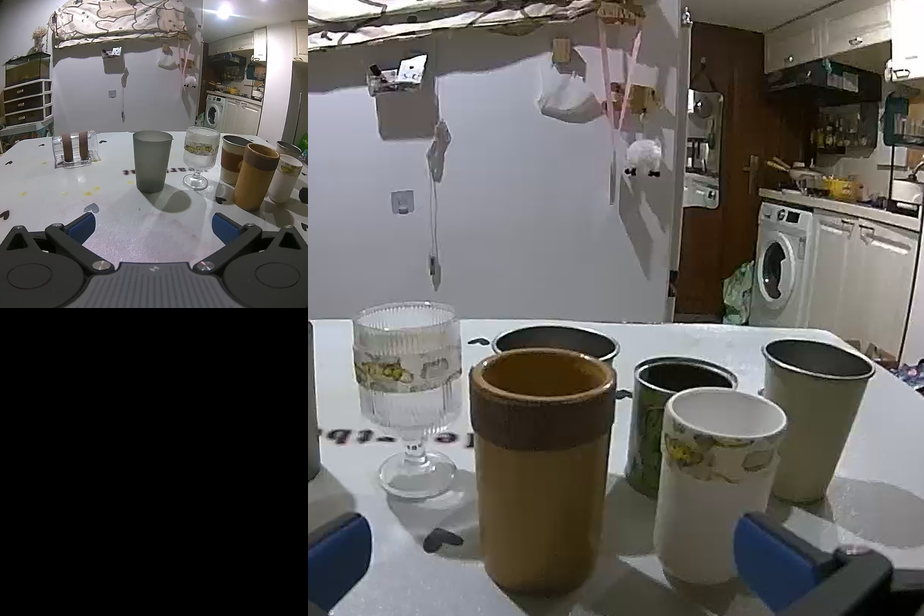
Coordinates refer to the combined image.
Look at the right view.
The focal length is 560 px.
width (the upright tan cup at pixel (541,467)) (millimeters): 66
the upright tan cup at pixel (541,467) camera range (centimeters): 26.2
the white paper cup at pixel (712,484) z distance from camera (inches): 10.4
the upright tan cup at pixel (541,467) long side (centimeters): 13.5
